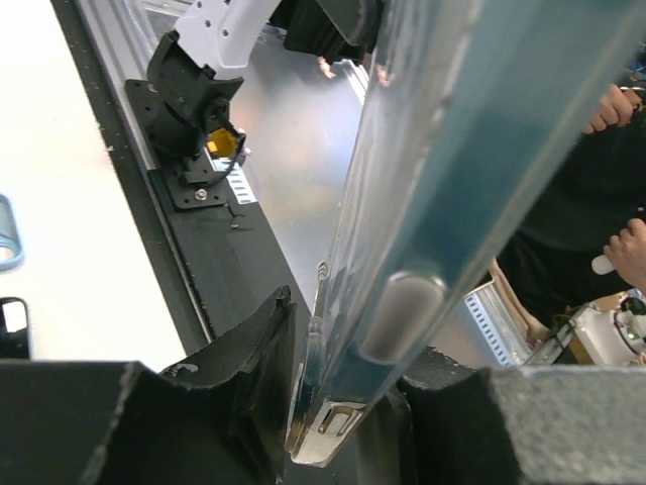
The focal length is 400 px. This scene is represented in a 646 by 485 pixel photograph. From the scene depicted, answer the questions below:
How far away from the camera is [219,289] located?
439 mm

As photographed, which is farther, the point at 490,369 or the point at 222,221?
the point at 222,221

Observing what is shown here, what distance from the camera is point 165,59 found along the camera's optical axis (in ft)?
1.29

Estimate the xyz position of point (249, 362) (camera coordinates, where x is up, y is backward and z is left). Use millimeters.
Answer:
(-23, -78, 14)

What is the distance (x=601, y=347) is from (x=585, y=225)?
25.4 cm

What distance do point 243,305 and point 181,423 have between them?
416 mm

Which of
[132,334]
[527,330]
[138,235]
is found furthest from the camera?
[527,330]

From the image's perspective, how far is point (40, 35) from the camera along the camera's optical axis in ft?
1.49

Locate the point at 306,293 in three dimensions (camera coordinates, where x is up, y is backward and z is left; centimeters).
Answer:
(-6.1, -50.9, 2.2)

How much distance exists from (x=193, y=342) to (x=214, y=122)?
23.1cm

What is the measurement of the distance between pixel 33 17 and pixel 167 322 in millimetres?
396

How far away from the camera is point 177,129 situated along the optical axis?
44.1 centimetres

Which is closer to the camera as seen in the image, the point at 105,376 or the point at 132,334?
the point at 105,376

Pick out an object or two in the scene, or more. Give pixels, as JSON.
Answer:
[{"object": "cased phone", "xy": [454, 153]}]

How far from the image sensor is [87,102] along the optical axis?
45.0cm

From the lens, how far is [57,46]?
460mm

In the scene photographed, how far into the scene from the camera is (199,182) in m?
0.47

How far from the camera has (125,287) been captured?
383 mm
